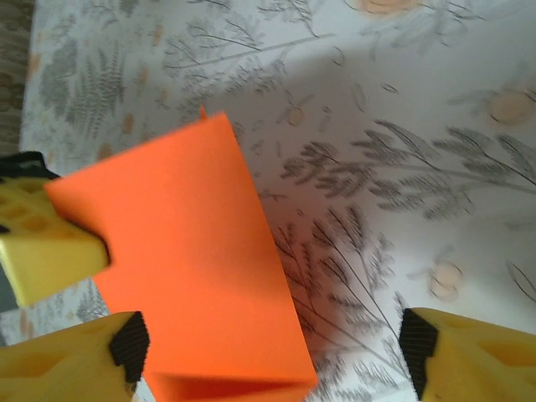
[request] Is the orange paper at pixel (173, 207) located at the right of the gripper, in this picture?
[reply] No
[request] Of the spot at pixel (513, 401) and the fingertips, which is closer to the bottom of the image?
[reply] The spot at pixel (513, 401)
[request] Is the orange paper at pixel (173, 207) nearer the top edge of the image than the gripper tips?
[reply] Yes
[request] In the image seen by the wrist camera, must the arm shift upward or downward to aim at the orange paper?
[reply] Up
